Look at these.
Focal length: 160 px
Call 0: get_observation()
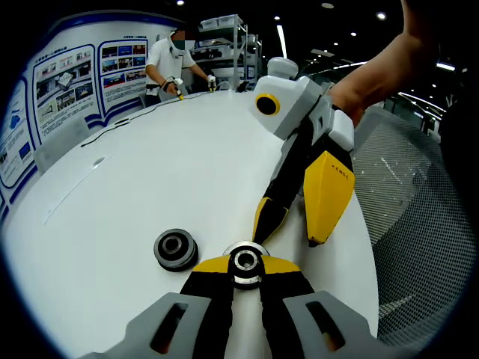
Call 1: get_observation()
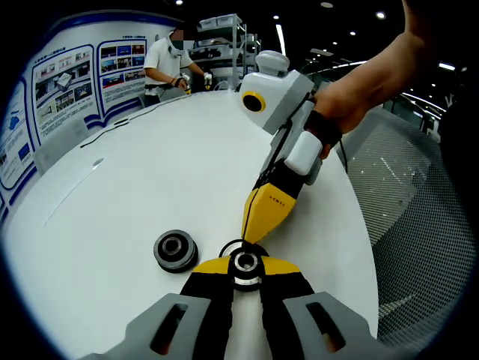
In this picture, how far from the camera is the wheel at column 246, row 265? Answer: 12.8 centimetres
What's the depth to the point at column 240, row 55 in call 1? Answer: 214.3 centimetres
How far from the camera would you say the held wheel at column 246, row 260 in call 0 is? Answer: 12.7 centimetres
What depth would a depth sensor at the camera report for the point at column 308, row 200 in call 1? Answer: 20.3 centimetres
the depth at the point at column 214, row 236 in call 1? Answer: 16.0 centimetres
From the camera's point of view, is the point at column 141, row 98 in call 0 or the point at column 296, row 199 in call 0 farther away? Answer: The point at column 141, row 98 in call 0
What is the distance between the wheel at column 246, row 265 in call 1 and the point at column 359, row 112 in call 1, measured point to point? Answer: 21.1 centimetres
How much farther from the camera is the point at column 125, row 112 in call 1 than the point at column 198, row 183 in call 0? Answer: 146.0 centimetres
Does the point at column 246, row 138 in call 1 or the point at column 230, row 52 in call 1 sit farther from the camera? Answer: The point at column 230, row 52 in call 1
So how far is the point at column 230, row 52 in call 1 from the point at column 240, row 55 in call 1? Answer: 47.8 centimetres
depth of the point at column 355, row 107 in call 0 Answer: 15.5 centimetres
